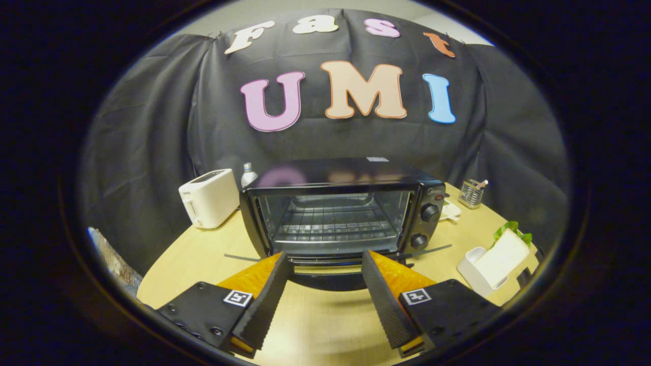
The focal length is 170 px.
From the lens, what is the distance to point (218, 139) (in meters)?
0.65

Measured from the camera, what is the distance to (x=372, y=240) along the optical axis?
312mm

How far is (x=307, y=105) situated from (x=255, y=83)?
296 millimetres

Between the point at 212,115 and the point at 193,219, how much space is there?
0.58m

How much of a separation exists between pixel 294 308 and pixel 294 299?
0.89 inches

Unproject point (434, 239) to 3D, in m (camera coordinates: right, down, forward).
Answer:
(0.275, 0.148, 0.355)

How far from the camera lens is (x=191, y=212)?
39.2cm

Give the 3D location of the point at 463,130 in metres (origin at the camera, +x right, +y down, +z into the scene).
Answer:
(0.710, -0.362, 0.613)

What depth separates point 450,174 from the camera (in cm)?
72.3

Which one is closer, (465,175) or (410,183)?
(410,183)

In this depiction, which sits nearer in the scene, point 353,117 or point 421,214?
point 421,214

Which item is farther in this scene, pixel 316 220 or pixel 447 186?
pixel 447 186

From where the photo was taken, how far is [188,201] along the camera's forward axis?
1.211ft

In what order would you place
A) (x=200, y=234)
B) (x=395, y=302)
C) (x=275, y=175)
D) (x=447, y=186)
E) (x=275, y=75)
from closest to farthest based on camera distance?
1. (x=395, y=302)
2. (x=275, y=175)
3. (x=200, y=234)
4. (x=275, y=75)
5. (x=447, y=186)

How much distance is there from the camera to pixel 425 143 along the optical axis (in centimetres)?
65.7

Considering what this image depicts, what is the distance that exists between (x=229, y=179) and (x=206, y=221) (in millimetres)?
190

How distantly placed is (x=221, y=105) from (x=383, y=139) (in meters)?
0.79

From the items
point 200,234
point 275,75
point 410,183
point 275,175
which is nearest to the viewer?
point 410,183

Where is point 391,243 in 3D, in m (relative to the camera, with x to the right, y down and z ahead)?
(0.124, 0.123, 0.303)

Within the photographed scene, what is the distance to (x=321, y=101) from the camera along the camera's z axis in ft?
1.94

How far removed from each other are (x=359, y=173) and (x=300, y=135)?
1.512 feet

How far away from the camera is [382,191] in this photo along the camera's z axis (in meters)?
0.24

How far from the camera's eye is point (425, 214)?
242mm
